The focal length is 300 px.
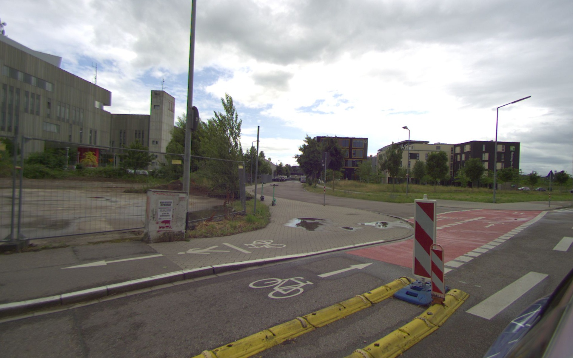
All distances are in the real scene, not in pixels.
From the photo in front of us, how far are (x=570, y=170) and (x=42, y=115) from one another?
12221 centimetres

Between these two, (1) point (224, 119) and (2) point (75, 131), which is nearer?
(1) point (224, 119)

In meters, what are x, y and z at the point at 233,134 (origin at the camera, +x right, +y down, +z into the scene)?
(-3.00, -2.43, 17.95)

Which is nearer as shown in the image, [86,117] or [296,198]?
[296,198]

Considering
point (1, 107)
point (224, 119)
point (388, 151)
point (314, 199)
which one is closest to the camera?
point (224, 119)

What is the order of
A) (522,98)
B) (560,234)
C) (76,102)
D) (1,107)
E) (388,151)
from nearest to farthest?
(560,234) → (522,98) → (388,151) → (1,107) → (76,102)

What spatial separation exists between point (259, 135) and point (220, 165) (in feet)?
28.4

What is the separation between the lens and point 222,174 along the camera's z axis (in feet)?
61.8

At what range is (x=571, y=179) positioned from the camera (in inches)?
2800

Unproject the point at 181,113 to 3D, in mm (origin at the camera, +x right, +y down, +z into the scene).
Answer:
(-12869, -7546, 37636)

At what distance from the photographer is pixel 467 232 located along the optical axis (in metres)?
9.70

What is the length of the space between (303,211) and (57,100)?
7699 cm

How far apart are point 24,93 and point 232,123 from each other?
6462 cm

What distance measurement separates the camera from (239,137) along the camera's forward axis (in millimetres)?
18741

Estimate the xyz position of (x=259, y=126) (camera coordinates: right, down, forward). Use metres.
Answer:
(-0.84, -1.69, 10.61)

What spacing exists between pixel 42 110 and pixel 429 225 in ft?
260

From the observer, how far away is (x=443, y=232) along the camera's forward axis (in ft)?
31.5

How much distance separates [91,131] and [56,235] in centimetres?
8745

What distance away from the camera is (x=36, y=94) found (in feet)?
204

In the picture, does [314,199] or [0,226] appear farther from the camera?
[314,199]

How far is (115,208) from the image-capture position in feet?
38.7

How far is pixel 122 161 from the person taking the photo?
42.9 m

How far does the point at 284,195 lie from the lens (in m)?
26.1
